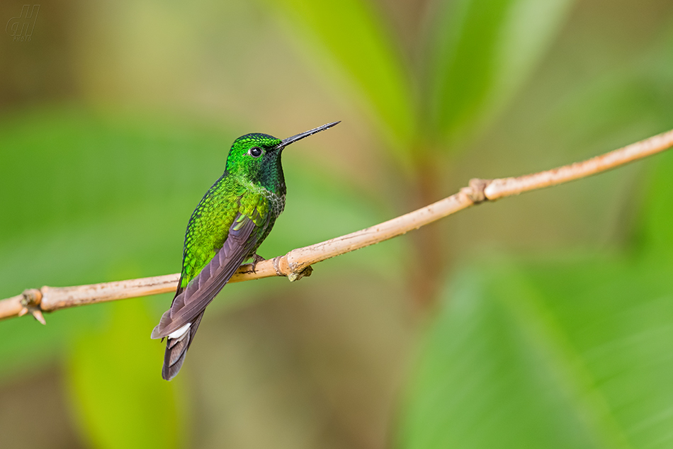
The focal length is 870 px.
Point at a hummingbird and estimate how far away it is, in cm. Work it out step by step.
Location: (225, 234)
Endpoints: (161, 374), (274, 139)
Apparent size = √((274 − 161)² + (374 − 139)²) = 261 px
Actual size ≈ 7.4 cm
Distance from the camera = focal length × actual size / apparent size = 870 × 7.4 / 261 = 24.7 cm
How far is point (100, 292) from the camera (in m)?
0.249
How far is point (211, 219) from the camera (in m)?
0.248
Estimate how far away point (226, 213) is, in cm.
24.8
